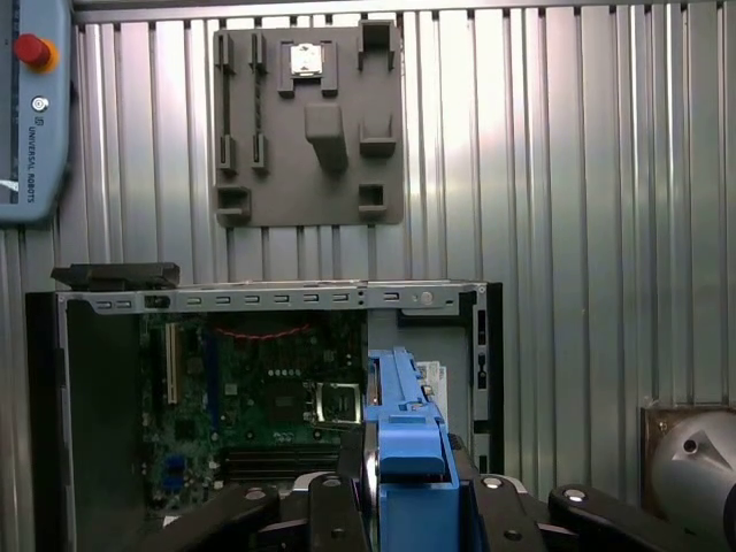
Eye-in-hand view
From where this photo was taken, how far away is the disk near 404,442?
approx. 12.4 cm
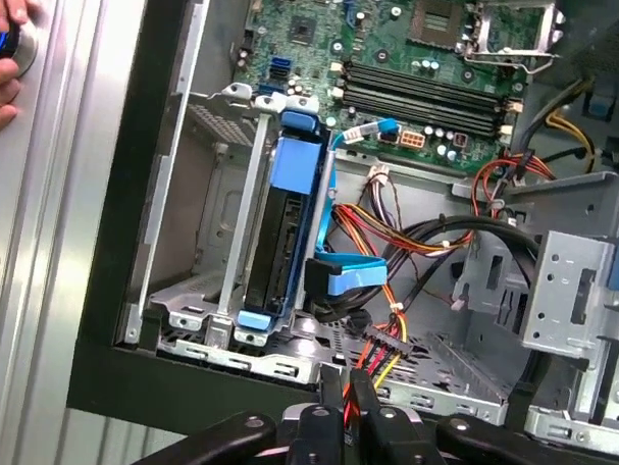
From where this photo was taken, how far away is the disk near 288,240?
approx. 21.5 cm
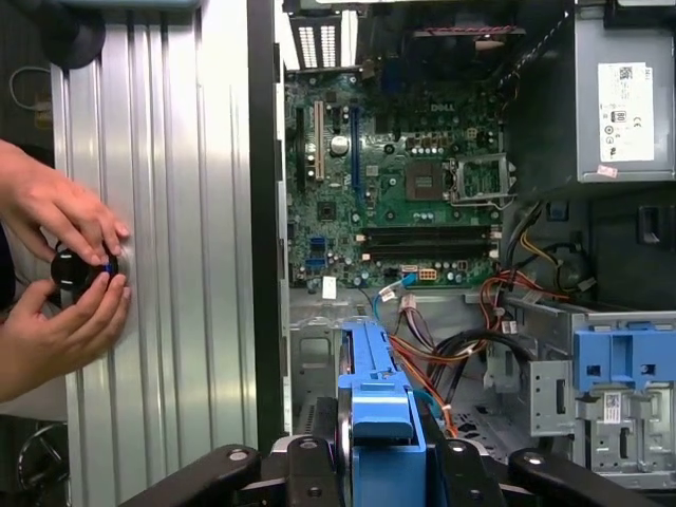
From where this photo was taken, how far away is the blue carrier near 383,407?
approx. 12.5 cm
